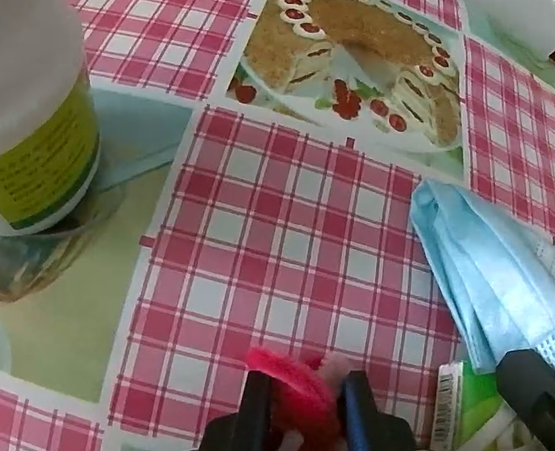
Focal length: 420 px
Question: Quick one: depth of the spot at (409, 398) (inches)? A rough figure will do. Number only.
Answer: 5

Question: does the spot at (498, 154) exceed 20 inches in distance from the camera
Answer: no

Question: Estimate how far from the lens the spot at (88, 182) is. (in inches) A rough figure will do. Number only.
Answer: 5

Question: Measure the straight-line distance from the spot at (498, 154) to the spot at (238, 305). (in inches) A rough figure will do. Number only.
Answer: 6

Question: How far apart, point to point, are the spot at (211, 303) and the spot at (175, 16) (inches)? A rough figure will do. Number only.
Answer: 5

Question: Could you estimate how far the spot at (281, 369) is from the camera (inches)? A rough figure will do. Number only.
Answer: 4

Question: From the camera's point of view, is the spot at (175, 16) more than 3 inches away?
Answer: yes

